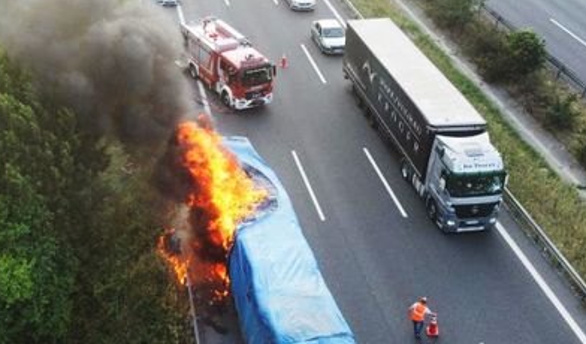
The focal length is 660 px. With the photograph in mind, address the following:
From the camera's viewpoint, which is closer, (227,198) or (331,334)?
(331,334)

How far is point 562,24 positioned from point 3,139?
33226 millimetres

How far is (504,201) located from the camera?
2579 centimetres

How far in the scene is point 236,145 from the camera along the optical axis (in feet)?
74.2

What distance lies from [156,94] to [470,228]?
38.9 ft

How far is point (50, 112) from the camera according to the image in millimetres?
18055

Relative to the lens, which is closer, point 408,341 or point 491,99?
point 408,341

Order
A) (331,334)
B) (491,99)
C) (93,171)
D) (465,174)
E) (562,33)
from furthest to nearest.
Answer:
(562,33), (491,99), (465,174), (93,171), (331,334)

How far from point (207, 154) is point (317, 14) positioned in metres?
20.3

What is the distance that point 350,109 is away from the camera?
30.7 m

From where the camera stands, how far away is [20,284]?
50.8ft

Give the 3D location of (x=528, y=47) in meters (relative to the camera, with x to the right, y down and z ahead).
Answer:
(10.89, -5.80, 32.18)

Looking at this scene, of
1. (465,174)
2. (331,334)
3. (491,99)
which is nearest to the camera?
(331,334)

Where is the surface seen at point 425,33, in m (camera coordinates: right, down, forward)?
(7.14, -7.54, 37.10)

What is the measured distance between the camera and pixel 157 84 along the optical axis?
20.7 m

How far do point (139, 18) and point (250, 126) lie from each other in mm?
8752

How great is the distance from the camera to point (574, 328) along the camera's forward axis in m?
20.8

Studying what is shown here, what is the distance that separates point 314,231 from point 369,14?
61.8ft

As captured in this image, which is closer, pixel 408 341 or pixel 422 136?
pixel 408 341

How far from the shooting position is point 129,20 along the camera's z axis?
2033 centimetres

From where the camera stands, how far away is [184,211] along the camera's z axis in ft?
75.0

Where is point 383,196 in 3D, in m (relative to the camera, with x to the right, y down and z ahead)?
(3.42, 0.95, 25.61)

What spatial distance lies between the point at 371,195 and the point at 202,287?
8.28 m
